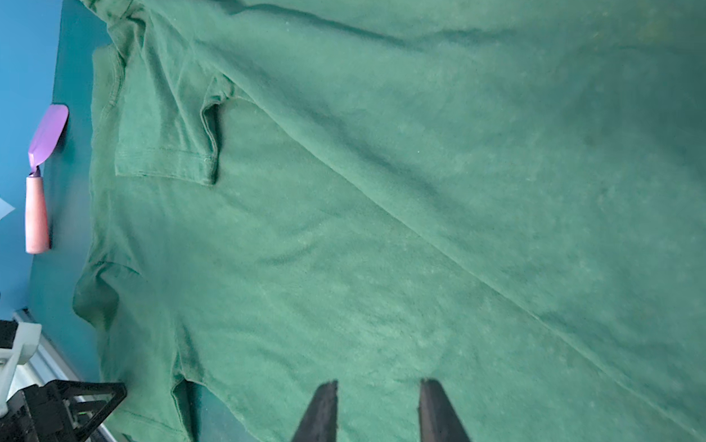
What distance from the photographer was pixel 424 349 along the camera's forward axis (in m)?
0.233

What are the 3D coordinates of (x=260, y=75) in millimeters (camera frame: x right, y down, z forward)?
(-73, -110, 299)

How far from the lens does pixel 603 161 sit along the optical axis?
17.7 centimetres

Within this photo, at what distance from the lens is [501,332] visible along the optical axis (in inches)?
8.14

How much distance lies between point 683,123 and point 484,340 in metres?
0.137

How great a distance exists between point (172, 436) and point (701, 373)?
0.415 meters

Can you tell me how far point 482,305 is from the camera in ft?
0.695

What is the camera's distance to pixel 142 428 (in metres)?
0.417

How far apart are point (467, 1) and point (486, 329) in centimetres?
17.6

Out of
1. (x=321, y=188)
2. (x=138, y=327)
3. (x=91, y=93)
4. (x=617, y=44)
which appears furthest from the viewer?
(x=91, y=93)

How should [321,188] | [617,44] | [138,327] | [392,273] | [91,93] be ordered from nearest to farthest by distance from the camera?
[617,44] < [392,273] < [321,188] < [138,327] < [91,93]

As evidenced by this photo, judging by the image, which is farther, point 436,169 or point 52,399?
point 52,399

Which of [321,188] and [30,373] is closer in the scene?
[321,188]

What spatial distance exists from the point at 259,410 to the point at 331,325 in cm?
10.6

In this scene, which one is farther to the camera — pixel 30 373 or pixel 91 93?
pixel 30 373

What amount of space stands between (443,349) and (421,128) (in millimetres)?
125

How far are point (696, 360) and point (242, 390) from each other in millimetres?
303

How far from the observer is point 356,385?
0.263 metres

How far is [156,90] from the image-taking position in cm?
38.8

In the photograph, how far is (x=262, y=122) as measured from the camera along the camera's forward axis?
0.312 m

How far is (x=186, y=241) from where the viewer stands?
374 mm

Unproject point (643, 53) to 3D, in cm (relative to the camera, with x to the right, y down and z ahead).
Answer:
(13.6, -7.3, 16.6)

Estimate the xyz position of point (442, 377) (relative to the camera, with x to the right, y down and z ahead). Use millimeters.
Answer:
(53, 85, 227)
